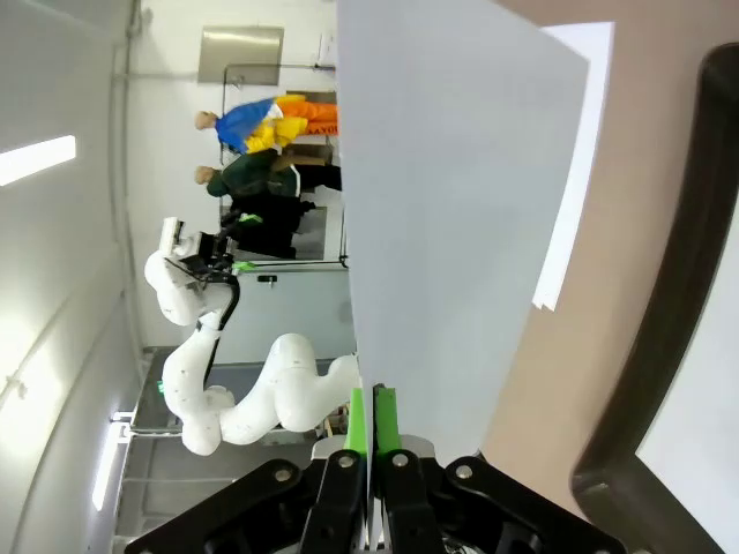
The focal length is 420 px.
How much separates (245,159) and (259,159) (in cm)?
11.8

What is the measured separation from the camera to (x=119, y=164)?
11.629 ft

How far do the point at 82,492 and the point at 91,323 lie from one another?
4.775ft

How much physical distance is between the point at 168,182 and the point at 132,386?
2262 mm

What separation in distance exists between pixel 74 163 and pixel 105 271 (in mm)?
1161

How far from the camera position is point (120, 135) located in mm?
3471

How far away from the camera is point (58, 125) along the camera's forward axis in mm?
2299

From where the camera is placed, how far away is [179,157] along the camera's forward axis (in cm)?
383.6

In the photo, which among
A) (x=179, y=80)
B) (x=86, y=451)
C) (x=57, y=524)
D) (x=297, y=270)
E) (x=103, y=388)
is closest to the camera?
(x=57, y=524)

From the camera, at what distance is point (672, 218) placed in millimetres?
254

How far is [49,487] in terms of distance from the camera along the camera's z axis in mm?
1946

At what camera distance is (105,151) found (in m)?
3.262

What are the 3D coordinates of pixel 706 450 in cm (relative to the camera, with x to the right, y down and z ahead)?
(23.5, 11.3, 20.9)

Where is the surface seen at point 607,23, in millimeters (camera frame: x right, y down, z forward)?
(215, -243, 281)

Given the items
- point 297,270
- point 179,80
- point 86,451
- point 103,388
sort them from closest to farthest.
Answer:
point 86,451
point 103,388
point 179,80
point 297,270

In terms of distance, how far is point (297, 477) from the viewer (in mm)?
94

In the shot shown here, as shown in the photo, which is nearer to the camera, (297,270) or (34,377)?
(34,377)

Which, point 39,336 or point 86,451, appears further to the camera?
point 86,451

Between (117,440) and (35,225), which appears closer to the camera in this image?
(35,225)

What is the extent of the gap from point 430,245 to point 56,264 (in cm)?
332.7

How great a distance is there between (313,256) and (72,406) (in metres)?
3.041

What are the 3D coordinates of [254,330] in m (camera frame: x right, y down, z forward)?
(-1.396, 0.486, 4.813)

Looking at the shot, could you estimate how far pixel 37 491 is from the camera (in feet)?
5.870
